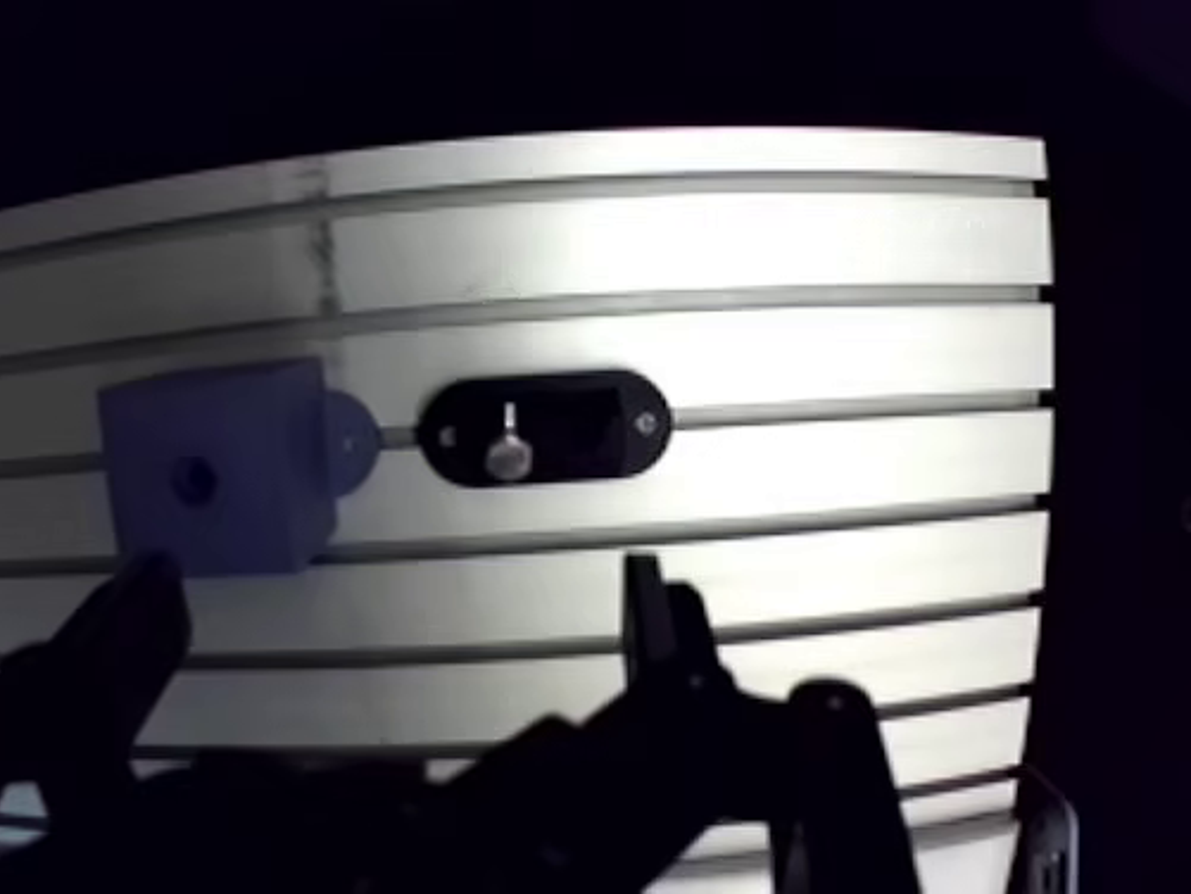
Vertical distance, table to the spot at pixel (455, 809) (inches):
11.7
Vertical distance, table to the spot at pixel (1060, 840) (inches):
0.6
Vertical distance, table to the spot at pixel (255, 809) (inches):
11.7
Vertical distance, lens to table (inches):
15.0
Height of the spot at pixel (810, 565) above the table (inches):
0.0
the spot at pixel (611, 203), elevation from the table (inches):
0.0
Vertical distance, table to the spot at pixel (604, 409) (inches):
1.0
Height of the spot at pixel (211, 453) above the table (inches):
2.8
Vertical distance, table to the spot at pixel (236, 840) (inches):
11.9
